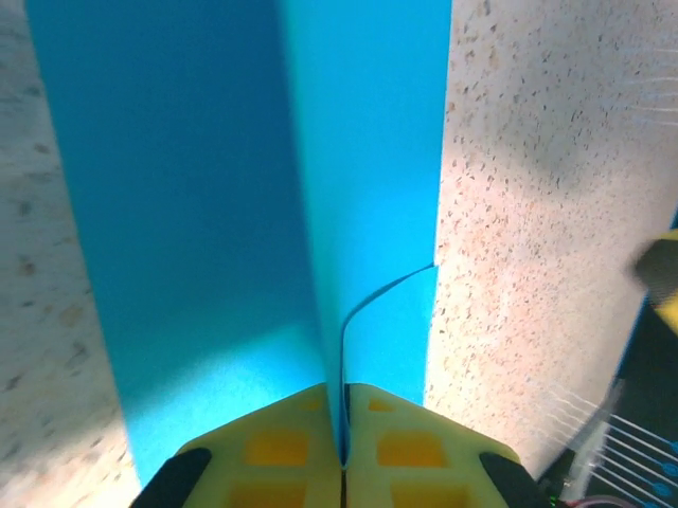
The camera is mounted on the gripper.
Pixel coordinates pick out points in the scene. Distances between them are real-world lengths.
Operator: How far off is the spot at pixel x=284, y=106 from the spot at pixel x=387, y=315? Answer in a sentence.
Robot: In the real scene, the spot at pixel x=387, y=315 and the spot at pixel x=284, y=106 are separated by 8.1 centimeters, point to point.
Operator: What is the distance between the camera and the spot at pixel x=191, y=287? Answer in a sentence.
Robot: In this image, the depth of the spot at pixel x=191, y=287 is roughly 8.9 centimeters.
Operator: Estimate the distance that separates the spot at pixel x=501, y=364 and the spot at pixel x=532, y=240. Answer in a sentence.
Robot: The vector from the spot at pixel x=501, y=364 to the spot at pixel x=532, y=240 has a length of 7.5 centimeters.
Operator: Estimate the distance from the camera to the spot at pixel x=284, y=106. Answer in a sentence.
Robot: From the lens, the spot at pixel x=284, y=106 is about 9.3 centimeters away.
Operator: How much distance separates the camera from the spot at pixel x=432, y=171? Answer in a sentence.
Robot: The spot at pixel x=432, y=171 has a depth from the camera of 13.6 centimeters.
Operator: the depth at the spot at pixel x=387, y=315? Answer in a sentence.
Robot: The spot at pixel x=387, y=315 sits 14.5 centimeters from the camera.
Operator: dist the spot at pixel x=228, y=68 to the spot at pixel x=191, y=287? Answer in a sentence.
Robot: The direct distance between the spot at pixel x=228, y=68 and the spot at pixel x=191, y=287 works out to 4.6 centimeters.
